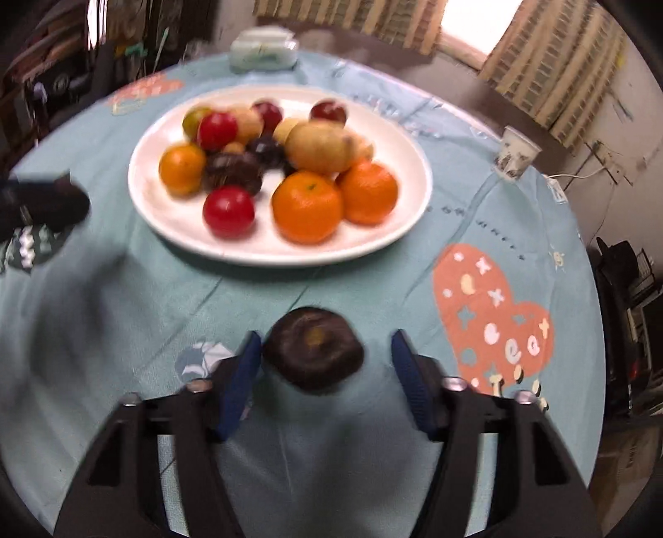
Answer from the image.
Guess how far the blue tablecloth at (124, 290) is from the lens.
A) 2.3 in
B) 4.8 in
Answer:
B
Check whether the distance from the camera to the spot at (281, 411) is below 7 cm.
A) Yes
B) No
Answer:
B
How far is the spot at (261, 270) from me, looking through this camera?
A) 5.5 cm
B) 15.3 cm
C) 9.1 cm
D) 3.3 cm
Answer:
B
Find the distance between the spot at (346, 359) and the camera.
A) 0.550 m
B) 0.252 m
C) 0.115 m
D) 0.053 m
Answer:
C
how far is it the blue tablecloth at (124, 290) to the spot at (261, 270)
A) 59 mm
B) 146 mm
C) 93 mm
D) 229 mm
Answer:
C
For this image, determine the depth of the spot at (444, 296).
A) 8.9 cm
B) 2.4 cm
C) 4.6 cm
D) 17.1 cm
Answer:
D
